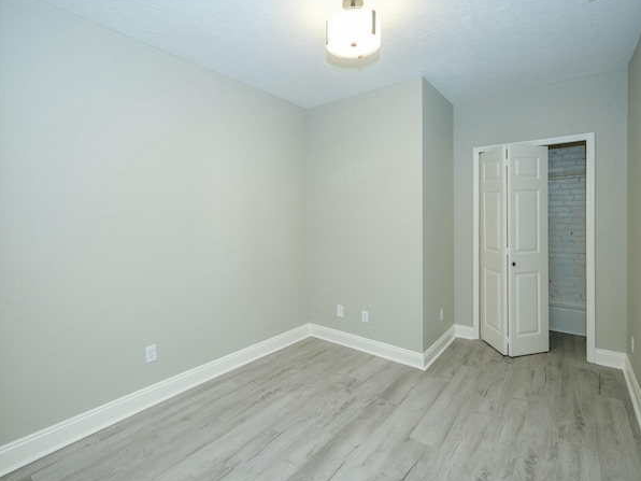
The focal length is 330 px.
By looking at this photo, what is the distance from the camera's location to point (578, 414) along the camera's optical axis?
223 cm

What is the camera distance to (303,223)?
12.6 ft

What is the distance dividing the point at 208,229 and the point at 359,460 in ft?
6.71

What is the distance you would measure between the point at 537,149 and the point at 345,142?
1908 millimetres

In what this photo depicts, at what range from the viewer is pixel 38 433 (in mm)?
1941

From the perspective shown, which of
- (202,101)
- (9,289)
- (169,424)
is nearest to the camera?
(9,289)

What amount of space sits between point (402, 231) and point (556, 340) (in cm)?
226

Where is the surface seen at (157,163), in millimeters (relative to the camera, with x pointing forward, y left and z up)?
(2504, 1224, 582)

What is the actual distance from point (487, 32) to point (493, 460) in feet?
8.94

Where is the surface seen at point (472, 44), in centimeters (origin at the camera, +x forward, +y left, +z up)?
(245, -113, 145)

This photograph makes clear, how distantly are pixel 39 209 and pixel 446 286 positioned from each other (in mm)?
3485

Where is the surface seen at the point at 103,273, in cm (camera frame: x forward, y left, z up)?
(222, 145, -22)

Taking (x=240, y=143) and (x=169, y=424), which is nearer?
(x=169, y=424)

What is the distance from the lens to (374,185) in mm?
3300

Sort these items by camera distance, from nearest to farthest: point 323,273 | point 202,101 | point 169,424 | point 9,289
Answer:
1. point 9,289
2. point 169,424
3. point 202,101
4. point 323,273

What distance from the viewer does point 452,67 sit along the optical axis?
280 centimetres

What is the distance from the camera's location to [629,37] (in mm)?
2348

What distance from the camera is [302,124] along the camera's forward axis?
12.5 ft

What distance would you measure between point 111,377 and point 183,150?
1.74 metres

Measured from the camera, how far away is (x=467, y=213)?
3671mm

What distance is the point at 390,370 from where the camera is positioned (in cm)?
297

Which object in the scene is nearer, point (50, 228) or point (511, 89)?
point (50, 228)

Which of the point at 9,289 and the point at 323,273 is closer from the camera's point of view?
the point at 9,289
